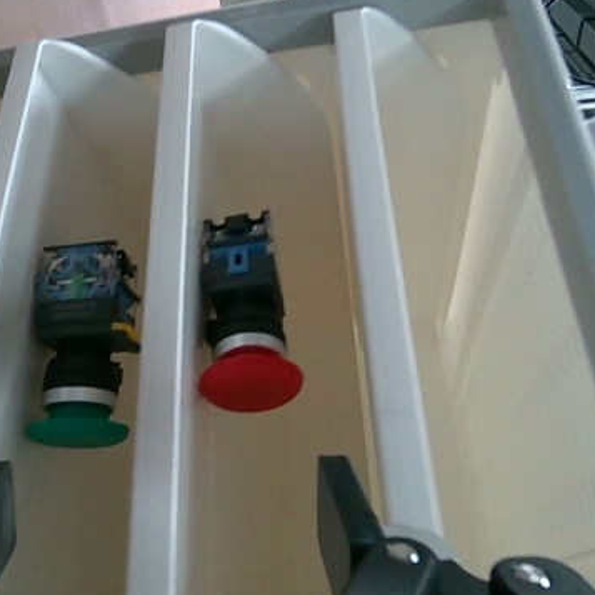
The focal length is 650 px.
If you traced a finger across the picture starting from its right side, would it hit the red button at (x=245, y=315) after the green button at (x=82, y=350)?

No

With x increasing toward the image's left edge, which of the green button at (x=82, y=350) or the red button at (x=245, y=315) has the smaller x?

The red button

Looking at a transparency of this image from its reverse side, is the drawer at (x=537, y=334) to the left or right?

Left

